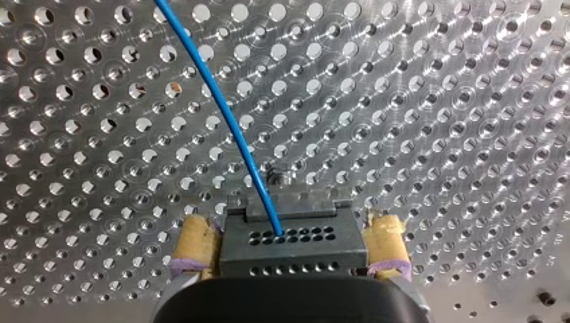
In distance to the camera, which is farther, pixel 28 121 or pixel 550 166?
pixel 550 166

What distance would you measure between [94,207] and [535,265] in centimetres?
31.9

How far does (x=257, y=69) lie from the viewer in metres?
0.227

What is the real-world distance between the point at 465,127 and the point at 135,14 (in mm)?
201

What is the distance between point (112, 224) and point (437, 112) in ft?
0.715

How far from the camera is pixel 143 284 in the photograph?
290mm

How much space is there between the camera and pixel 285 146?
0.818 ft

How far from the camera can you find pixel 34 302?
0.290 meters

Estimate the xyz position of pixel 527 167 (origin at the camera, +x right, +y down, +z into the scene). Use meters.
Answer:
(0.159, -0.004, 0.268)

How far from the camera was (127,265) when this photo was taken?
0.923 feet

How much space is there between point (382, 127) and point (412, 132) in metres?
0.019

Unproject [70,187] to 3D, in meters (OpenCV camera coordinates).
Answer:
(-0.134, 0.009, 0.252)

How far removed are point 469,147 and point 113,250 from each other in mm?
244

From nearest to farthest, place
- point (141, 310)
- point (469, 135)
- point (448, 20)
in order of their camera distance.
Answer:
1. point (448, 20)
2. point (469, 135)
3. point (141, 310)

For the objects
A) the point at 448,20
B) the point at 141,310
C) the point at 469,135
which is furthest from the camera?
the point at 141,310

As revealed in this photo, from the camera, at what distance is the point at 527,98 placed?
0.246m

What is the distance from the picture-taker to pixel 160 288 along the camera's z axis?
29.1cm

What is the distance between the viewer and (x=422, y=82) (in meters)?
0.237

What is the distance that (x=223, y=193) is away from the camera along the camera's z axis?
0.261 metres

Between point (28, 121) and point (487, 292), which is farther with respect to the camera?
point (487, 292)

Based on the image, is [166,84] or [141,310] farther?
[141,310]

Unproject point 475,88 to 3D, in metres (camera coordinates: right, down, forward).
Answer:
(0.112, -0.050, 0.241)
